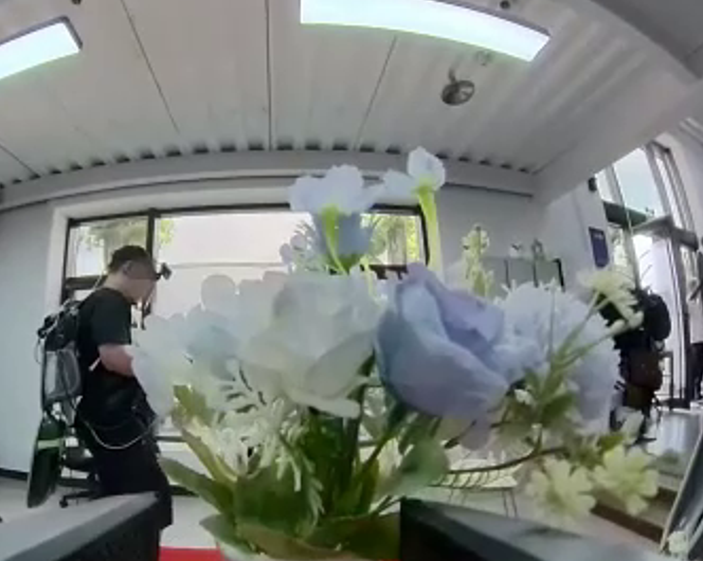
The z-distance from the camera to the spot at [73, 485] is 1.7 metres.
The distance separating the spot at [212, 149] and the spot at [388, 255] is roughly 1.9 metres.
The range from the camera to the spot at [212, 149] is 2.6 metres.
